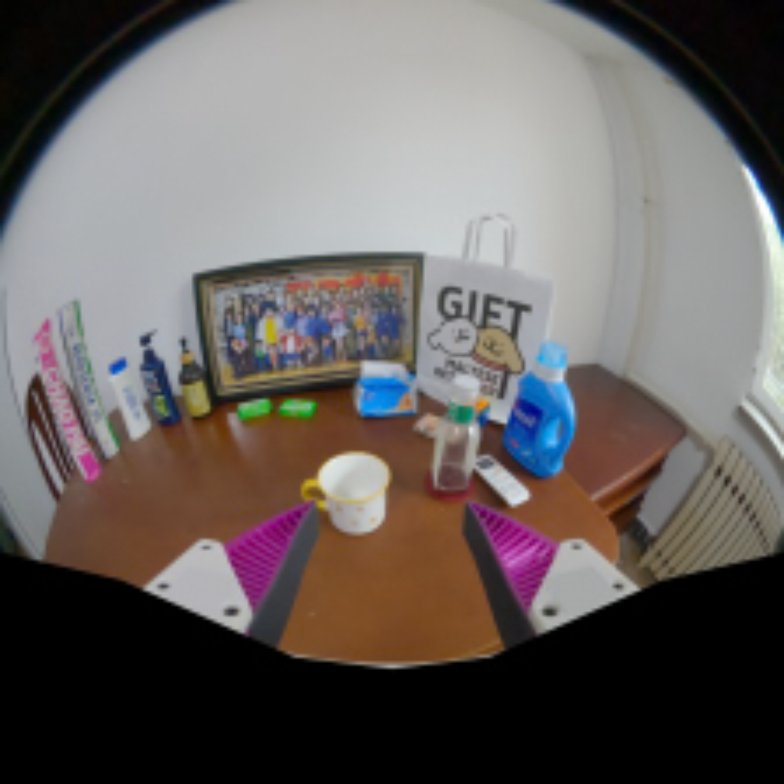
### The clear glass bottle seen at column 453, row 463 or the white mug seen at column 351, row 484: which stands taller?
clear glass bottle

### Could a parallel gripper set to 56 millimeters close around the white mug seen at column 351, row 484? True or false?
False

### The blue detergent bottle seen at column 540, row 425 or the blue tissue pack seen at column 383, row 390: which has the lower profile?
blue tissue pack

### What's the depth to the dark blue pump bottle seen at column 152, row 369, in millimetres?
540

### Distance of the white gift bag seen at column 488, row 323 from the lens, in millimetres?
606

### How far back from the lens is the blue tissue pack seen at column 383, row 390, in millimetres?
684

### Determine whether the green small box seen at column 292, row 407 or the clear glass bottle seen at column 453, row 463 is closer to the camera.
clear glass bottle

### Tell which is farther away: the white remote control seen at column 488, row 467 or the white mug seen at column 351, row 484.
white remote control

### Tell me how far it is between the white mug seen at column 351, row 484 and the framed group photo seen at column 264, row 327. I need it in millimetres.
470

